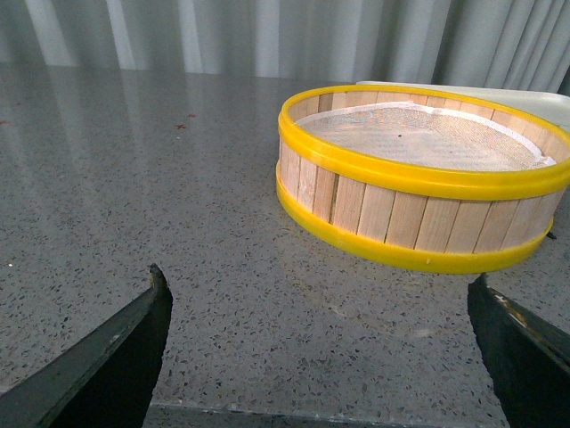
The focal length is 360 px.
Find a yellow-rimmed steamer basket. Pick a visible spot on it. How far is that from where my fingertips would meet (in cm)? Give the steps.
Where the fingertips would meet: pixel (315, 294), depth ≈ 10.2 cm
Yellow-rimmed steamer basket: pixel (428, 218), depth ≈ 20.4 cm
Forward = object depth − fingertip depth = 20.4 − 10.2 = 10.2 cm
Right of the fingertips ≈ 7.4 cm
Down from the fingertips ≈ -2.2 cm
Distance = √(forward² + right² + down²) = √(10.2² + 7.4² + (-2.2)²) = 12.8 cm
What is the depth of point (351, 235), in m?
0.228
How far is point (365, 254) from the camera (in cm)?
22.8
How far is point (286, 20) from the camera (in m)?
0.688
